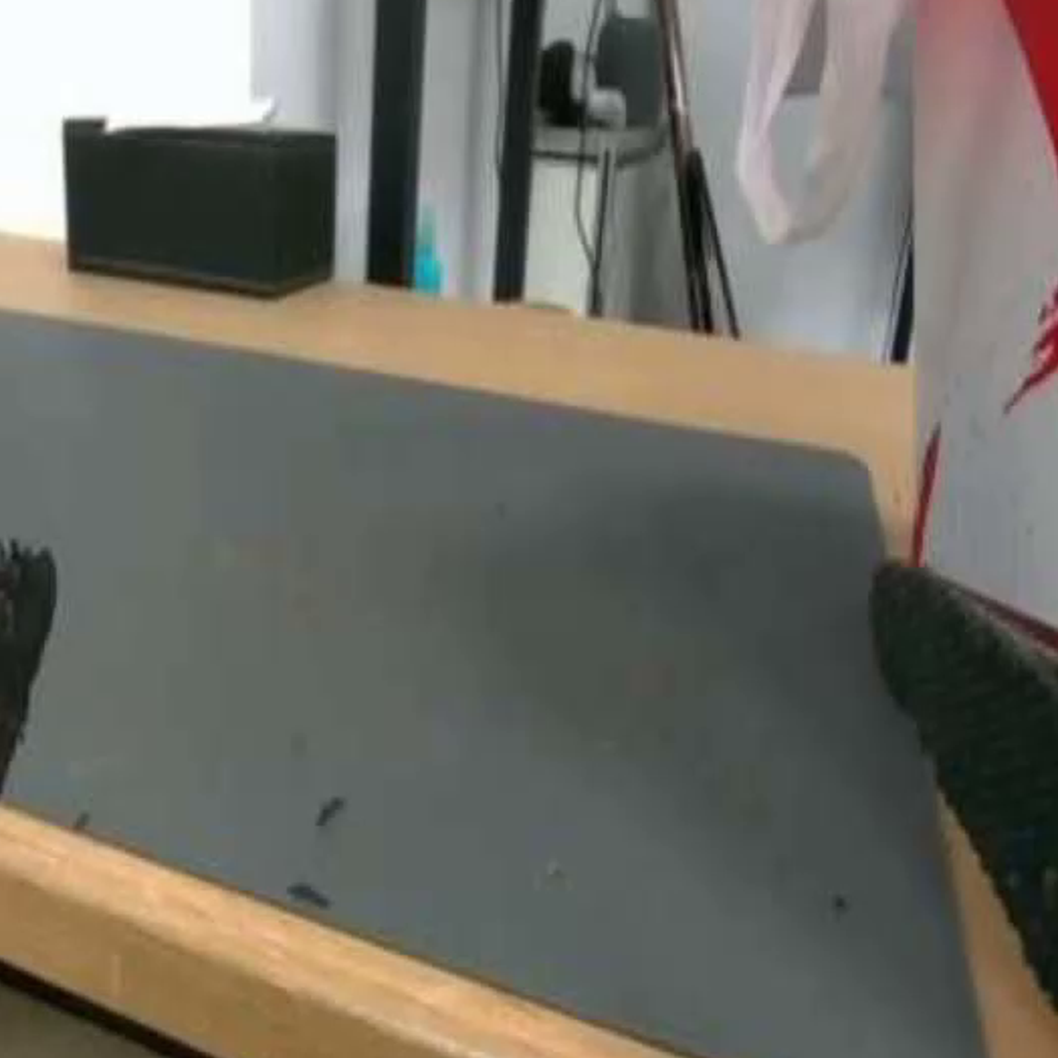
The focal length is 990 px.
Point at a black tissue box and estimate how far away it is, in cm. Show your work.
Position in the image: (198, 206)
Edges: (68, 202), (334, 215)
Size in pixels = sqrt((334 - 68)**2 + (215 - 202)**2) = 266 px
Real size ~ 22.9 cm
Distance from the camera = focal length * real size / size in pixels = 990 * 22.9 / 266 = 85.2 cm
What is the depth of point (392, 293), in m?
0.83
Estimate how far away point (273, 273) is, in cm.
80.0
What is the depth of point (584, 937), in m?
0.23
